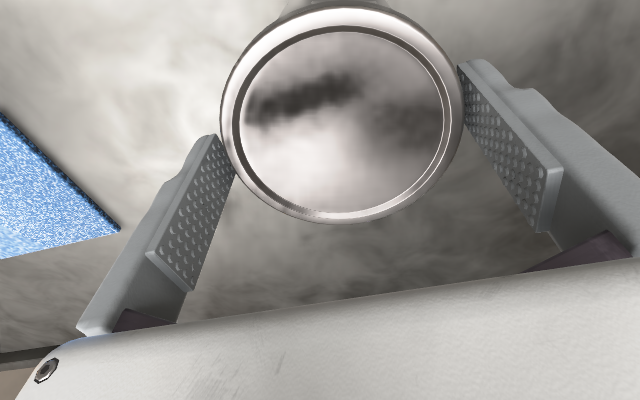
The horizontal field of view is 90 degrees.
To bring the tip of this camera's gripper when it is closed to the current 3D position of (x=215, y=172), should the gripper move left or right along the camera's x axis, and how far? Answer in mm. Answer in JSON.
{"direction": "left", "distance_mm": 51}

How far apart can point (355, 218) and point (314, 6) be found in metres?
0.086

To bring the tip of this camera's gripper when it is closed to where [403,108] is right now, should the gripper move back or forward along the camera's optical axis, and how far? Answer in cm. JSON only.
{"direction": "back", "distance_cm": 2.9}

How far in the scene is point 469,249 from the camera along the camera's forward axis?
12.94 inches

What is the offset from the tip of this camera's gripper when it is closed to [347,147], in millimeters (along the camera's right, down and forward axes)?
(5, 14, -18)

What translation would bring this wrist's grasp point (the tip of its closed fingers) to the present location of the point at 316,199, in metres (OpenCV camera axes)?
(-0.007, 0.034, 0.000)

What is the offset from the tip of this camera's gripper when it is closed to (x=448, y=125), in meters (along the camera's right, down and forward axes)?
(0.041, 0.007, -0.027)

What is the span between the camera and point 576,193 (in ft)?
0.226

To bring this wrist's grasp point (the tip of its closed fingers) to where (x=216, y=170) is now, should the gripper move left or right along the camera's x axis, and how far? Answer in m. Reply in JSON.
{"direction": "left", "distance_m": 0.051}

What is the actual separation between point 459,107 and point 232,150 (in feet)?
0.275

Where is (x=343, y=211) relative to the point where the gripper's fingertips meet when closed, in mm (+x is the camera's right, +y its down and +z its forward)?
(5, 39, 5)

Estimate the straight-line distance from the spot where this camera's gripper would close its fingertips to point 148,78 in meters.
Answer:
0.151

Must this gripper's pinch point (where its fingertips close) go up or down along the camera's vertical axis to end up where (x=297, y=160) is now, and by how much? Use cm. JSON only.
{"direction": "down", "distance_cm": 1.8}

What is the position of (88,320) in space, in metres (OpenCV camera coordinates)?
(-0.058, 0.030, 0.081)

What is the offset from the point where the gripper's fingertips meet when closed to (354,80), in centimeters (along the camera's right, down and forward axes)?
(0.6, -0.6, -3.6)

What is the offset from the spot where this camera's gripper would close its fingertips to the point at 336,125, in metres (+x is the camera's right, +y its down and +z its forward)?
(0.000, 0.006, -0.024)

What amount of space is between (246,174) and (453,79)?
84mm

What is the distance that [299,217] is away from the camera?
0.147 m

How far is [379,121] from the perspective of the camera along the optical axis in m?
0.116

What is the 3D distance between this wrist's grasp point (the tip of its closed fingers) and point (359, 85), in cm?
3.6
